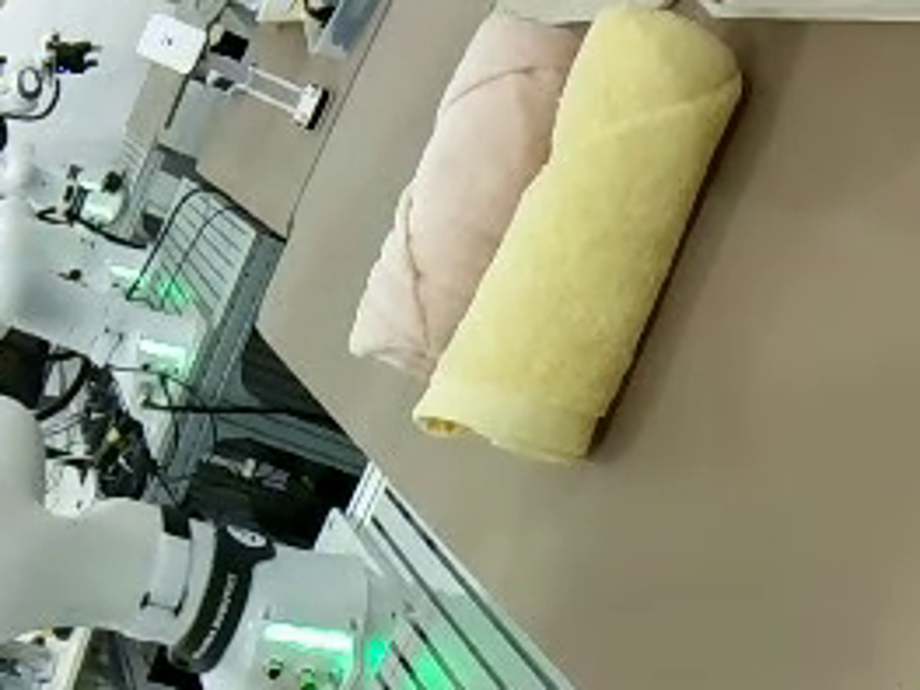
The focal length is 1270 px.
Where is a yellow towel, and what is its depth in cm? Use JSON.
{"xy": [575, 232], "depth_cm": 55.7}
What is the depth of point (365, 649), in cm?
105.7
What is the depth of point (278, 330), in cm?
110.4
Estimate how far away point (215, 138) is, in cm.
282.1
